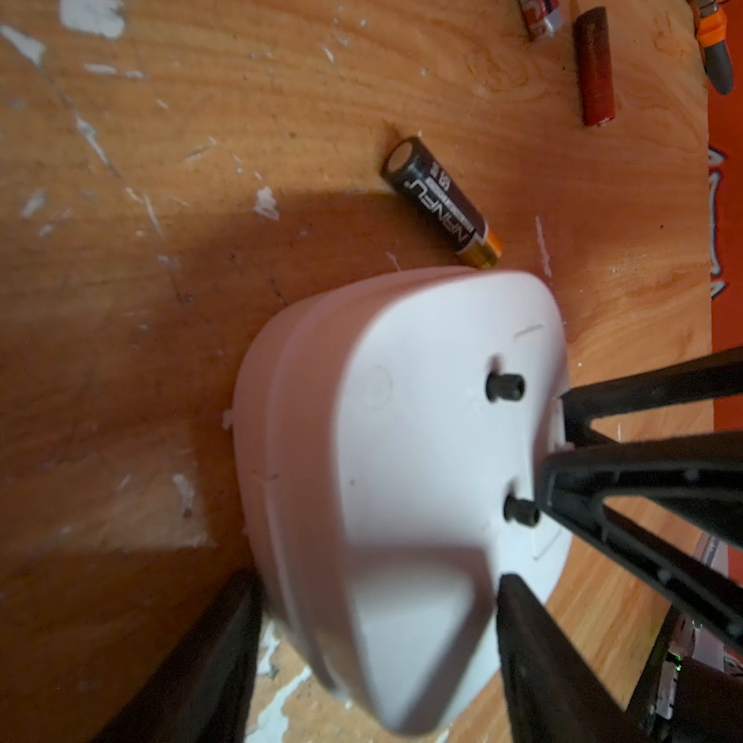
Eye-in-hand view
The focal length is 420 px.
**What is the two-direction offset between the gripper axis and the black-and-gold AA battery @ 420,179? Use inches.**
You'd move 0.4 inches to the right and 3.1 inches up.

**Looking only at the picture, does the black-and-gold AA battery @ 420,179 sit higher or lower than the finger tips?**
The black-and-gold AA battery @ 420,179 is higher in the picture.

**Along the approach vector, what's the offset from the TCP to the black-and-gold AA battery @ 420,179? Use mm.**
Roughly 64 millimetres.

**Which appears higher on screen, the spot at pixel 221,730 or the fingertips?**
In the picture, the fingertips appear higher than the spot at pixel 221,730.

